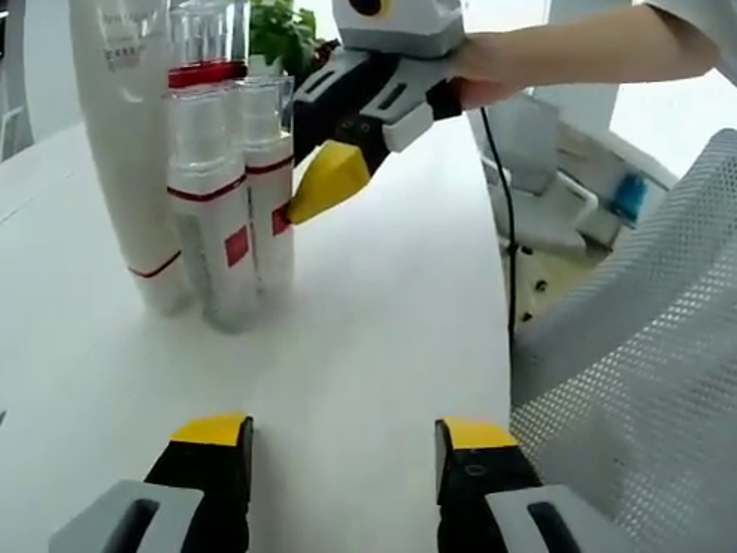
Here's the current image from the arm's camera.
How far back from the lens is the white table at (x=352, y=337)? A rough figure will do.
Estimated at 17 cm.

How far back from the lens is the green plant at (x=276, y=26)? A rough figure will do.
Estimated at 61 cm.

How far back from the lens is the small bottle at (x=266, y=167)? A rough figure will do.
Estimated at 13 cm.

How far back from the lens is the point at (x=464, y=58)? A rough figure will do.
Estimated at 17 cm.

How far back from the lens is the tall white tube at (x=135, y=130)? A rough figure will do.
Estimated at 10 cm.

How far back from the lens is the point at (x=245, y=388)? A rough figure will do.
Estimated at 14 cm.

